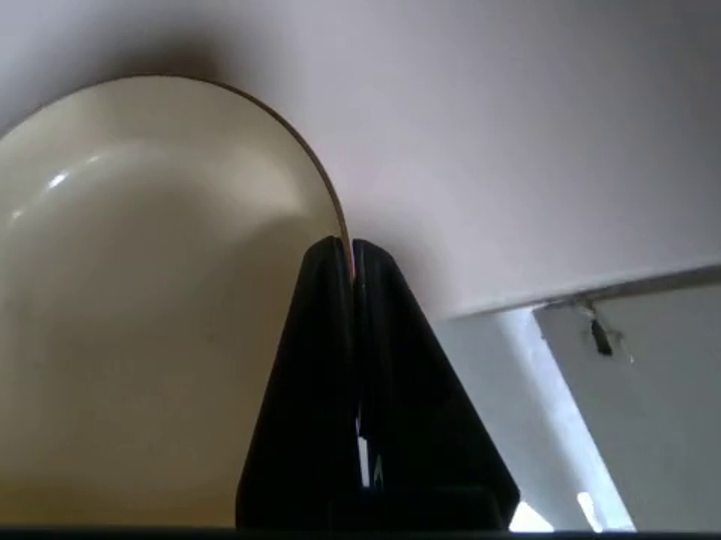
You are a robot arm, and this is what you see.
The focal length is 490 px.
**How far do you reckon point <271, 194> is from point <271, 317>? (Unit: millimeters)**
The segment joining point <271, 194> and point <271, 317> has a length of 39 millimetres.

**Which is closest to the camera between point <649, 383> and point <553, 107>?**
For point <649, 383> versus point <553, 107>, closer to the camera is point <553, 107>.

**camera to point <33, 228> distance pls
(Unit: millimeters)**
The distance between the camera and point <33, 228> comes out to 163 millimetres.

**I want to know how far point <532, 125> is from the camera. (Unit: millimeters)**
From the lens, point <532, 125> is about 179 millimetres away.

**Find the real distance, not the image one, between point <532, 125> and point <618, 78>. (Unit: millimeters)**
distance from point <532, 125> to point <618, 78> is roughly 35 millimetres

